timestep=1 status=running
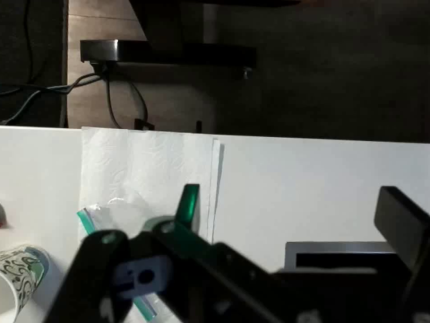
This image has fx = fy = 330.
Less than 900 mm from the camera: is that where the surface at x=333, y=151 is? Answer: yes
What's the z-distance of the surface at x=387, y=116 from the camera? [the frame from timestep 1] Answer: 1357 mm.
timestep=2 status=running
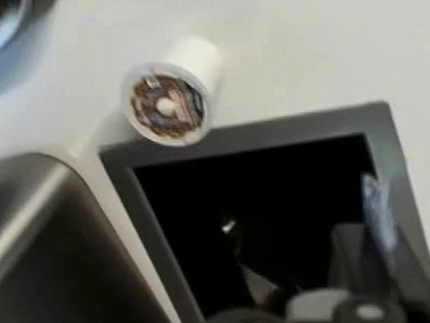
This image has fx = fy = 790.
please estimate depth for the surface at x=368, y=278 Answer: Depth: 141 mm.
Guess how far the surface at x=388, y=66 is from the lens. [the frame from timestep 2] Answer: Around 405 mm.
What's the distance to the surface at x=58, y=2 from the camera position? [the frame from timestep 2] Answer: About 445 mm from the camera.
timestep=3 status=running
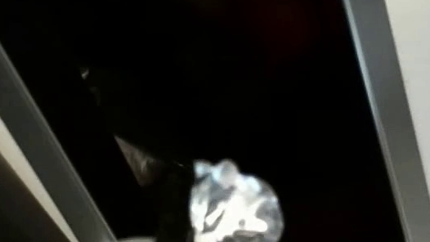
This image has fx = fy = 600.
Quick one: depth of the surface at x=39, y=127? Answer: It's 293 mm away.
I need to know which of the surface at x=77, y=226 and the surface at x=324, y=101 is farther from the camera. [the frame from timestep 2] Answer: I think the surface at x=77, y=226.
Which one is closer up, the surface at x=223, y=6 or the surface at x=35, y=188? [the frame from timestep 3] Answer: The surface at x=223, y=6.
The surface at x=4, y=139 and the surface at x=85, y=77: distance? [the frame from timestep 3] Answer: Around 55 mm, point to point.
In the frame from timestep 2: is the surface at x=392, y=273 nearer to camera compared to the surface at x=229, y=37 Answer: yes
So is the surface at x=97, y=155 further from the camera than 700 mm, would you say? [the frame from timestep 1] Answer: no
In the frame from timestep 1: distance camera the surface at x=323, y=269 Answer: Somewhere near 483 mm.
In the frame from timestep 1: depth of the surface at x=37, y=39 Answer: Maybe 1212 mm.
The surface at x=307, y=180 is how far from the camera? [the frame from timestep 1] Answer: That's 476 mm.
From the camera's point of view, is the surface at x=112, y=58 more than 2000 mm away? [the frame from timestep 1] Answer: no
